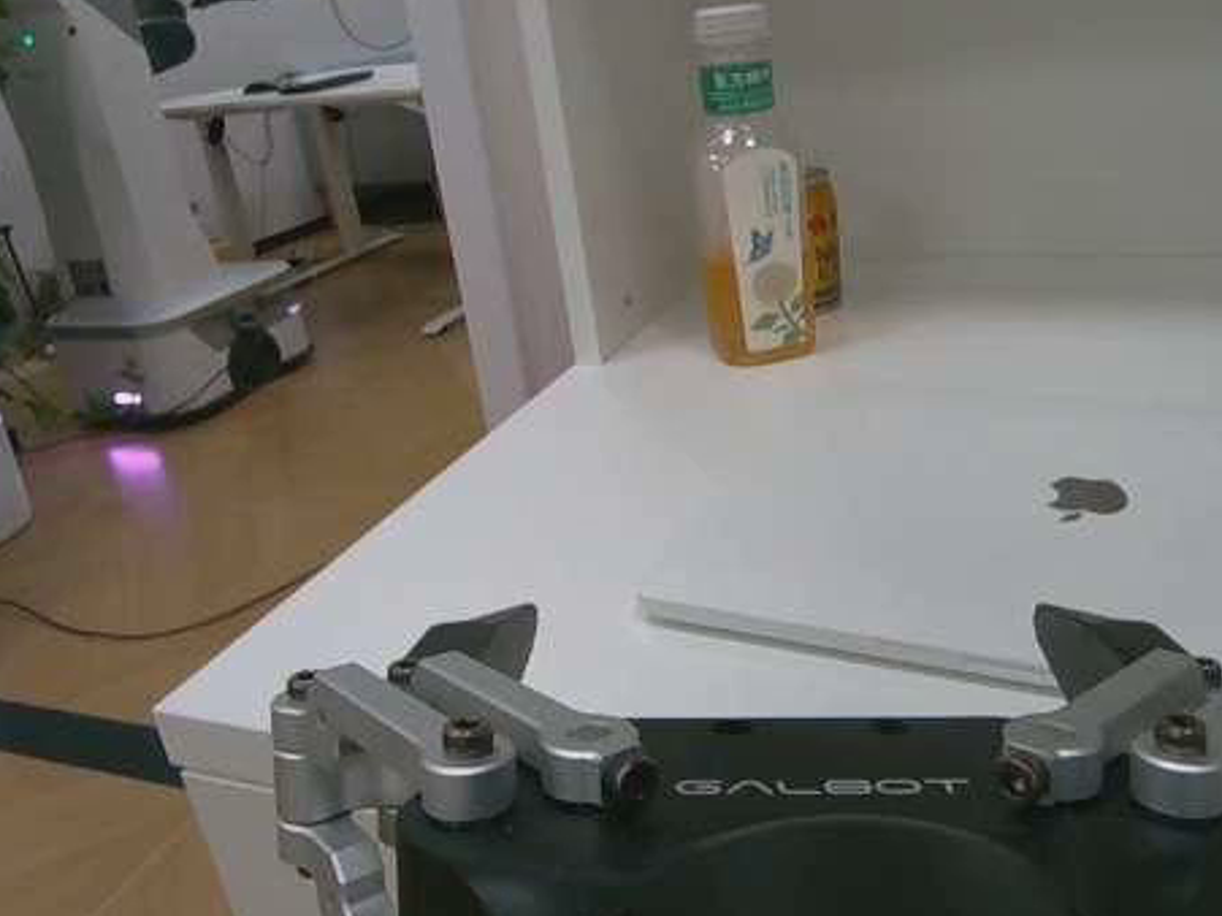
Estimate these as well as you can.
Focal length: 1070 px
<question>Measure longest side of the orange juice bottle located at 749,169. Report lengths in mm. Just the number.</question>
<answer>200</answer>
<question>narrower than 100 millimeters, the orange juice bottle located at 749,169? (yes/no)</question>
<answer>yes</answer>
